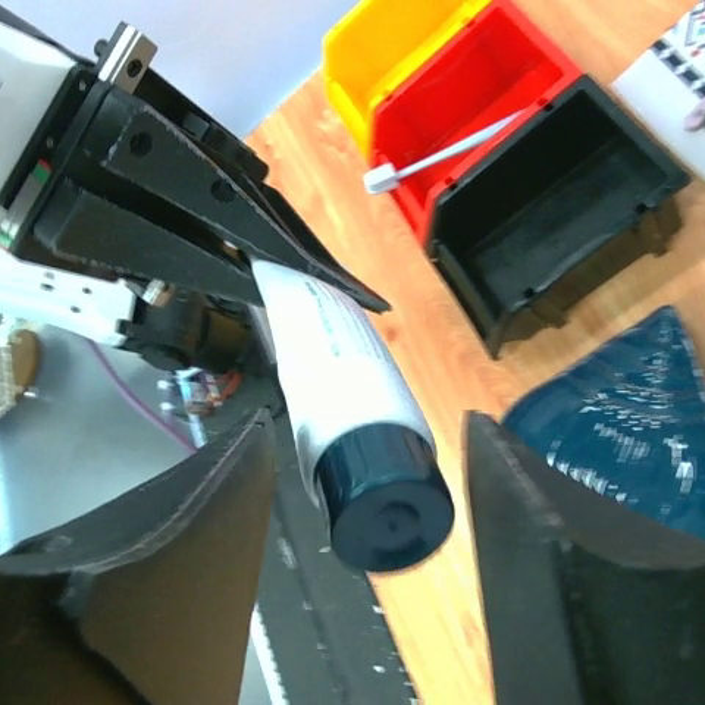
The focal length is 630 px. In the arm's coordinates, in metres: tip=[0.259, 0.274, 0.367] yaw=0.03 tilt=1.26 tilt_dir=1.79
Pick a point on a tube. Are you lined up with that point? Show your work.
Tube: pixel (364, 441)
Spot straight below the gripper: (344, 425)
Offset right in the image ~ 0.013 m
Offset up in the image ~ -0.006 m
Image right, in the arm's axes = (cos(yaw), sin(yaw)) = (cos(0.03), sin(0.03)) = (1.000, 0.030)
Image up, in the arm's axes = (-sin(yaw), cos(yaw)) = (-0.030, 1.000)
Move = offset right * image right + offset up * image up = 0.013 * (1.000, 0.030) + (-0.006) * (-0.030, 1.000) = (0.013, -0.006) m
Target = tip + move = (0.259, 0.274) + (0.013, -0.006) = (0.272, 0.268) m
Length of the move = sqrt(0.013**2 + (-0.006)**2) = 0.014 m
Lined up (within 0.02 m)? 0.014 < 0.02, so yes
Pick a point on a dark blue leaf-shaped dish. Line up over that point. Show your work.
Dark blue leaf-shaped dish: pixel (620, 425)
Spot straight below the gripper: (344, 425)
Offset right in the image ~ 0.012 m
Offset up in the image ~ 0.062 m
Image right, in the arm's axes = (cos(yaw), sin(yaw)) = (cos(0.03), sin(0.03)) = (1.000, 0.030)
Image up, in the arm's axes = (-sin(yaw), cos(yaw)) = (-0.030, 1.000)
Move = offset right * image right + offset up * image up = 0.012 * (1.000, 0.030) + 0.062 * (-0.030, 1.000) = (0.010, 0.062) m
Target = tip + move = (0.259, 0.274) + (0.010, 0.062) = (0.269, 0.336) m
Length of the move = sqrt(0.010**2 + 0.062**2) = 0.063 m
Already lined up (within 0.02 m)? 0.063 >= 0.02, so no
